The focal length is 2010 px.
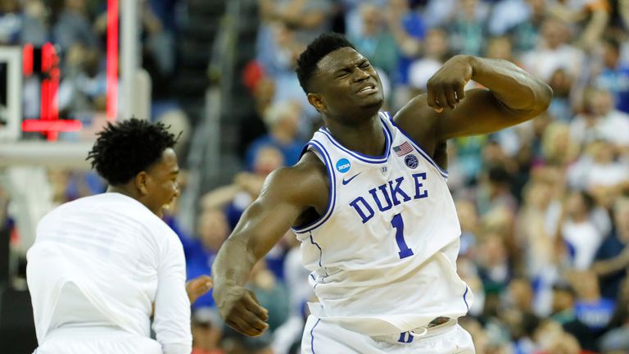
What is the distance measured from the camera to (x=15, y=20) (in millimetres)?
17672

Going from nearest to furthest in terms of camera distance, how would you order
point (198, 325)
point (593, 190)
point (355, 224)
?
point (355, 224) → point (198, 325) → point (593, 190)

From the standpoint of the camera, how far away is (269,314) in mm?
17562

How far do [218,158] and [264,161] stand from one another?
3001 mm

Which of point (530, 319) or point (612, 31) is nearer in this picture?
point (530, 319)

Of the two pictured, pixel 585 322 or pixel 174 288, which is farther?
pixel 585 322

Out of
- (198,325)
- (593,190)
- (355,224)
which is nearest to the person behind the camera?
(355,224)

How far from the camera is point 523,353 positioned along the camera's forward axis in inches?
688

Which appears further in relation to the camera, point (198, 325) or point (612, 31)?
point (612, 31)

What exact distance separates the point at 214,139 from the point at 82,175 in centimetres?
278

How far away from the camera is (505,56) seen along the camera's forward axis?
71.9 feet

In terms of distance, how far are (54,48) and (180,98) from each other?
1038cm

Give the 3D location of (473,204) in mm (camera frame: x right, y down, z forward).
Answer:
(1607, 277, 20281)

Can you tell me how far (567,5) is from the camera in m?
22.9

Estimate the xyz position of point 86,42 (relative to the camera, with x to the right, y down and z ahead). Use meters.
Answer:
(-1.92, -1.13, 16.91)

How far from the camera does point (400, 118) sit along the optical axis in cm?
893

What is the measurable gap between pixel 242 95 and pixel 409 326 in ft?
55.1

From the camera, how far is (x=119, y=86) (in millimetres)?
14961

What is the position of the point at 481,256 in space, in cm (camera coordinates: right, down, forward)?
(155, 74, 1870)

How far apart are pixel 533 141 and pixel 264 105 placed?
353cm

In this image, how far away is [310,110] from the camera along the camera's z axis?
22016 millimetres

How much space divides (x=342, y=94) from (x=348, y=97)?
0.04m

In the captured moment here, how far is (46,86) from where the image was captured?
1500 centimetres
